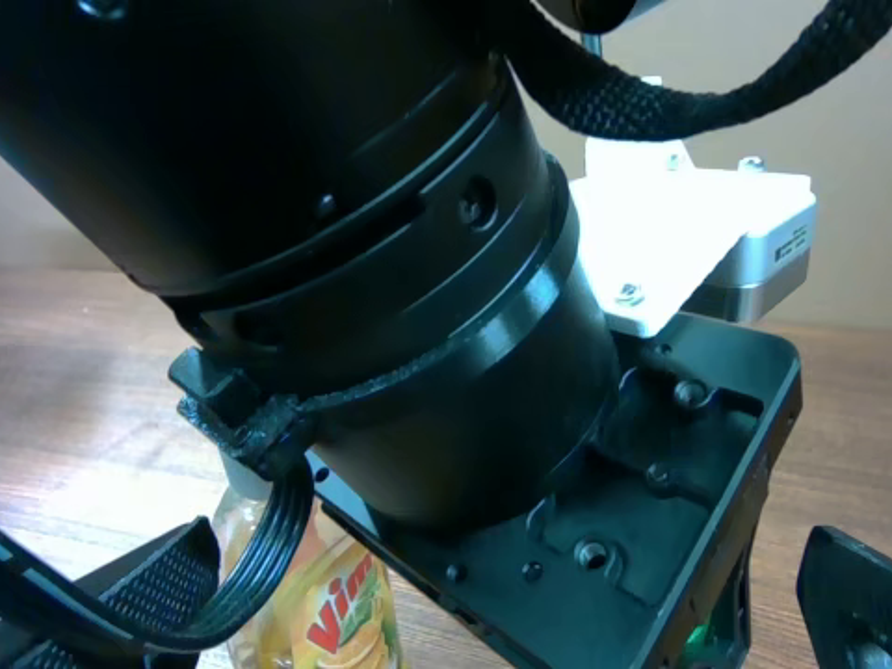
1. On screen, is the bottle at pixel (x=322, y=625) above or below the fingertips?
In the 2D image, the bottle at pixel (x=322, y=625) is below the fingertips.
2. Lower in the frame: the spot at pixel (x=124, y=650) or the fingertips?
The spot at pixel (x=124, y=650) is lower in the frame.
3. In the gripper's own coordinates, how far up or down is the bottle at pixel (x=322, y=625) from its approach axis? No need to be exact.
0.10 meters down in the tool frame.
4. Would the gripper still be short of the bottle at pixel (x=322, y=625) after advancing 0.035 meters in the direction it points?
yes
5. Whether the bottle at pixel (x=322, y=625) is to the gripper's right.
no
